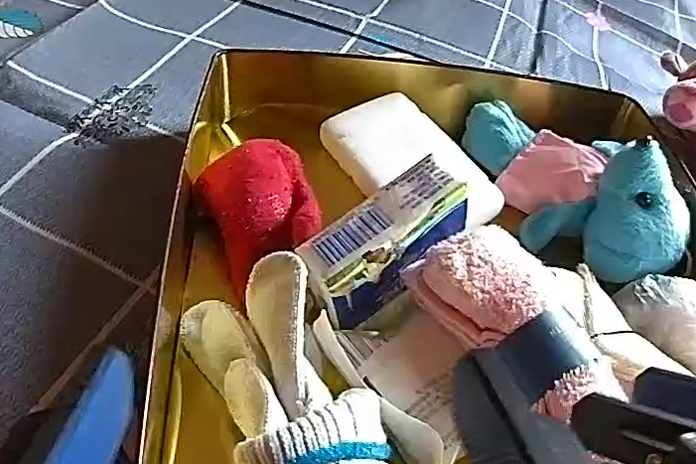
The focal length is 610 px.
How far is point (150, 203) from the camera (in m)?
0.316
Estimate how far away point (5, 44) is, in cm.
41.6
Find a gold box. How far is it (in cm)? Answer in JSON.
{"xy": [252, 94], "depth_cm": 36.4}
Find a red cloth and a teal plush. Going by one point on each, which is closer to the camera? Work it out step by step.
Red cloth: at (257, 197), depth: about 28.0 cm
Teal plush: at (494, 134), depth: about 34.6 cm
Compare the depths: 28.0 < 34.6
Answer: red cloth
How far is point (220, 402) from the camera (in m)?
0.235
